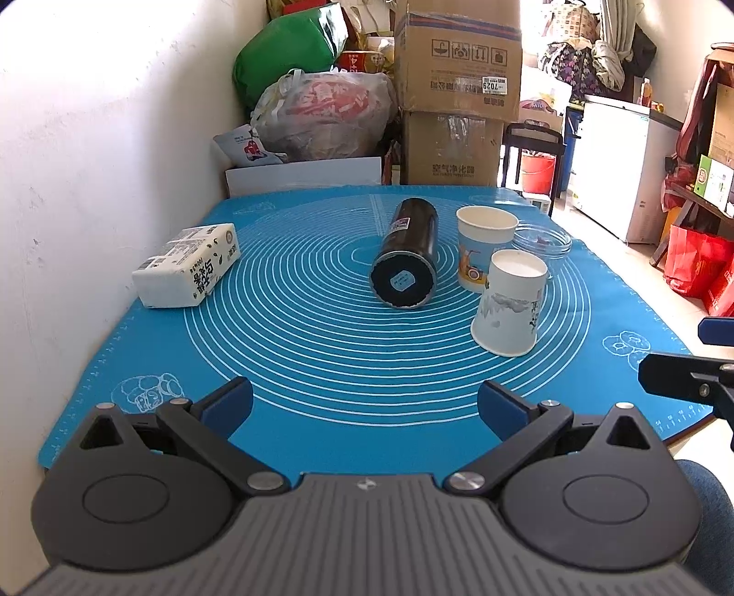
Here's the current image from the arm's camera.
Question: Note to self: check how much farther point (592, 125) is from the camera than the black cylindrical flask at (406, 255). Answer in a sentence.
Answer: With the black cylindrical flask at (406, 255) set to zero depth, point (592, 125) sits at 1392 mm.

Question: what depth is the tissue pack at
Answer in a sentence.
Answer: The tissue pack has a depth from the camera of 332 mm.

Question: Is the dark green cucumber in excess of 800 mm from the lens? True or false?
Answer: No dark green cucumber in view, so I can't say.

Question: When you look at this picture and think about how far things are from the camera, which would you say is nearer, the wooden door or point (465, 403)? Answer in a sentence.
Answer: The camera can't see the wooden door from here.

